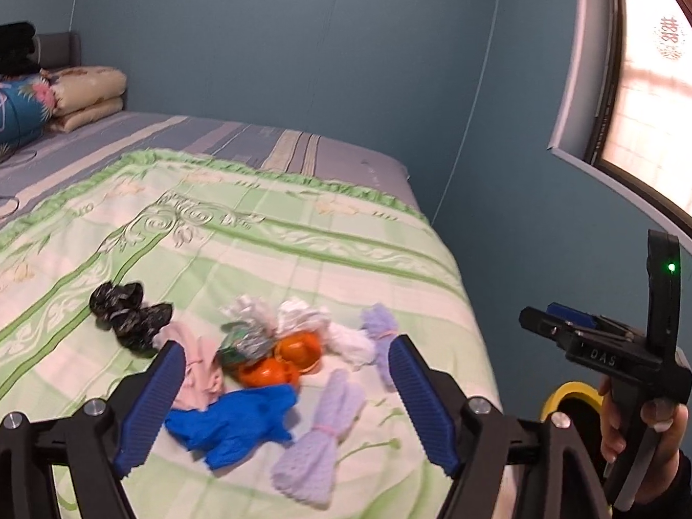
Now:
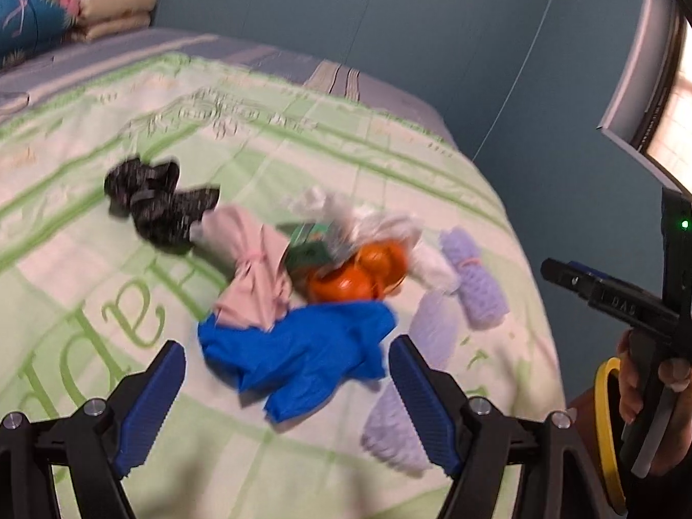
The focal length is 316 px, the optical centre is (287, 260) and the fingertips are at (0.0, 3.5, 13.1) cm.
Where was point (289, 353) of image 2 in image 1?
[216, 426]
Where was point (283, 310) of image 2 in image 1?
[215, 397]
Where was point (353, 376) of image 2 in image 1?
[268, 439]
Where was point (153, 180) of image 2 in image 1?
[124, 300]
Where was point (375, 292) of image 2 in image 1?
[288, 377]
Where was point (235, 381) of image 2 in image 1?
[185, 444]
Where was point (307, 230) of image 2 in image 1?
[233, 334]
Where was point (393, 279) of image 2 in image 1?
[310, 362]
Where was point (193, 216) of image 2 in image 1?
[156, 327]
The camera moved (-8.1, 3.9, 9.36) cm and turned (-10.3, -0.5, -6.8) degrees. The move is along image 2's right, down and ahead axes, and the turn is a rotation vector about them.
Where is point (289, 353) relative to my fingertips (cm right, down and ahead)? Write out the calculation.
Same point in image 1: (216, 426)
Lens distortion: too large to triangulate
Depth by eye ≈ 19.2 cm
Right of the camera ≈ 0.1 cm
Down from the camera ≈ 5.8 cm
From the fingertips = (right, down, depth) − fingertips = (0.1, 5.8, 19.2) − (0.0, 3.5, 13.1) = (0.1, 2.3, 6.1) cm
Between the fingers? no
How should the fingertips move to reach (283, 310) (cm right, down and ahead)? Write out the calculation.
Same point in image 1: (215, 397)
Lens distortion: too large to triangulate
Depth by eye ≈ 22.1 cm
Right of the camera = (x − centre x) × depth ÷ focal length = (283 − 287) × 22.1 ÷ 316 = -0.3 cm
Down from the camera = (y − centre y) × depth ÷ focal length = (310 − 260) × 22.1 ÷ 316 = 3.5 cm
From the fingertips = (right, down, depth) − fingertips = (-0.3, 3.5, 22.1) − (0.0, 3.5, 13.1) = (-0.3, 0.0, 9.0) cm
Between the fingers? no
